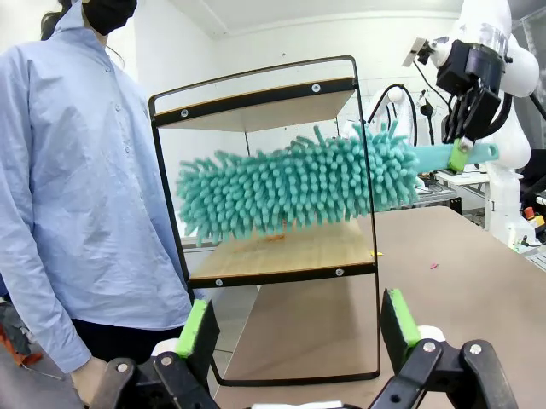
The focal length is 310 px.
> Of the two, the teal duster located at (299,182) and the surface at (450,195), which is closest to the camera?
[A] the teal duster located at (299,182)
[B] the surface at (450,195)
[A] the teal duster located at (299,182)
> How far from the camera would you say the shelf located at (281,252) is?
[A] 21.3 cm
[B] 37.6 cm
[B] 37.6 cm
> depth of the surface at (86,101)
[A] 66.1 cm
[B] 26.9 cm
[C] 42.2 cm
[C] 42.2 cm
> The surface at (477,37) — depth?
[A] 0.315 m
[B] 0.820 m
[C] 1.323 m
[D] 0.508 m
[A] 0.315 m
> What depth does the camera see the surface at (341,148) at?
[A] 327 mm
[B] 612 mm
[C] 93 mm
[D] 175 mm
[A] 327 mm
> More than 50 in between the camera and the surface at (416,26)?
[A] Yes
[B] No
[A] Yes
